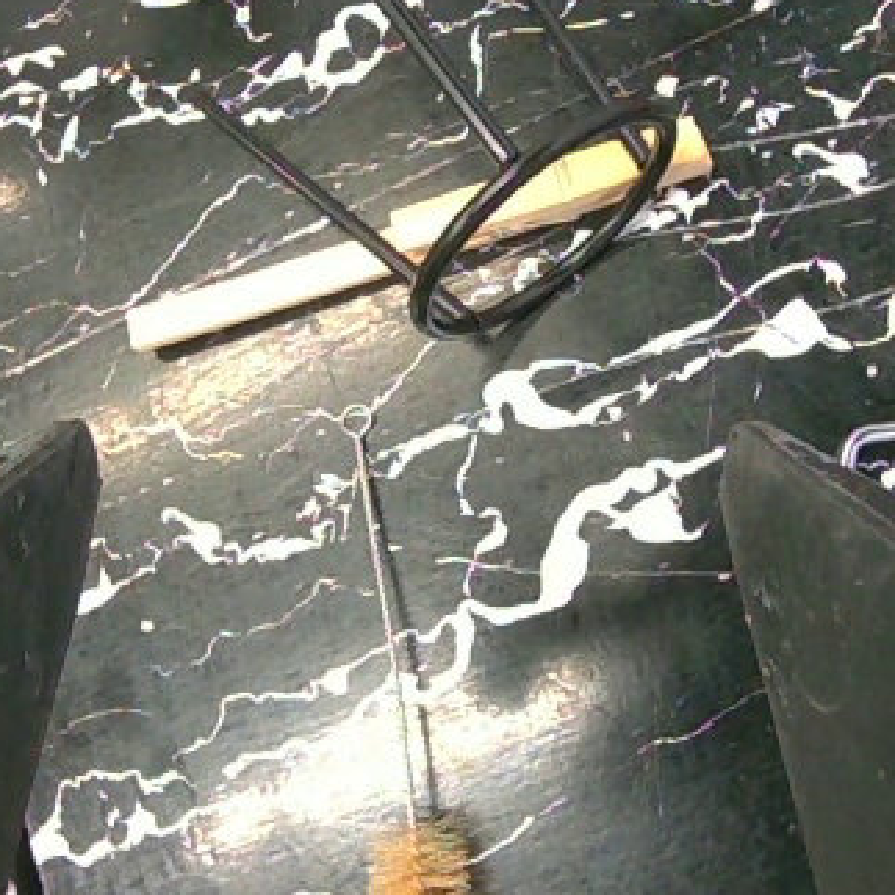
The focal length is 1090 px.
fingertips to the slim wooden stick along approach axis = 5.4in
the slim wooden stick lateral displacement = right 1.9in
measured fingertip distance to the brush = 6.7in
